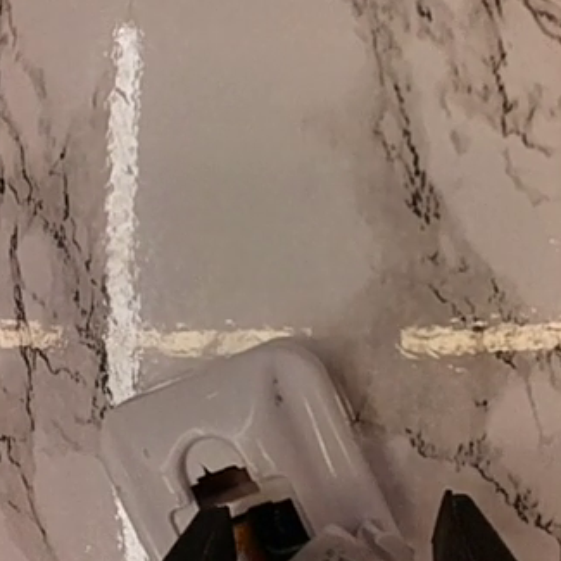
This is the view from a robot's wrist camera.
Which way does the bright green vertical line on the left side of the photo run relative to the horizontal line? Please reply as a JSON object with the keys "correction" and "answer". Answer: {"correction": "The vertical line is white, not bright green.", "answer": "It runs roughly perpendicular to the horizontal line."}
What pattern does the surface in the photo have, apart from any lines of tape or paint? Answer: A veined, marble-like pattern
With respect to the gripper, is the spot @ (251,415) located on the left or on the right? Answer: left
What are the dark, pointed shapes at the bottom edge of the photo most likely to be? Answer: The gripper's fingers
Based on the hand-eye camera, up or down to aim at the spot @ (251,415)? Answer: up
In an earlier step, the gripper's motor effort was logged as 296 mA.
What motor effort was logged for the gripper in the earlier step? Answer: 296 mA
